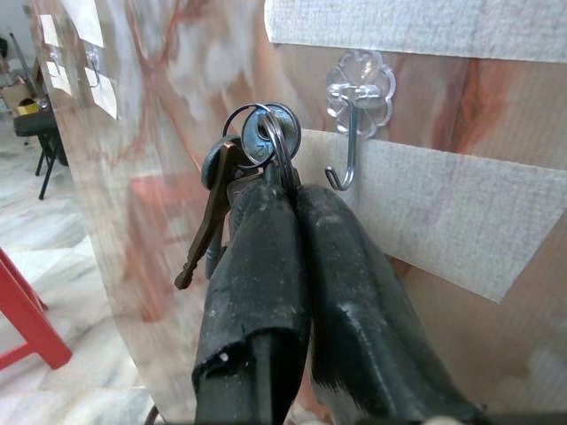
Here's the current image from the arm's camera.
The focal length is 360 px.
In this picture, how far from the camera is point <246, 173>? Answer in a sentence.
Point <246, 173> appears at a camera distance of 11.8 centimetres.

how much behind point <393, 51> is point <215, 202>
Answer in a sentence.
Seen from the camera, point <215, 202> lies further off than point <393, 51> by about 3.3 centimetres.

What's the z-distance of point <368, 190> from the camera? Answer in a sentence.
Seen from the camera, point <368, 190> lies at a depth of 10.7 centimetres.

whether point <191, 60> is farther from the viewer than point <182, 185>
No.

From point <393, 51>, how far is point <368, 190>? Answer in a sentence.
Point <393, 51> and point <368, 190> sit about 3.9 centimetres from each other.

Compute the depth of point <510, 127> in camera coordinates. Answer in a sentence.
Seen from the camera, point <510, 127> lies at a depth of 7.3 centimetres.

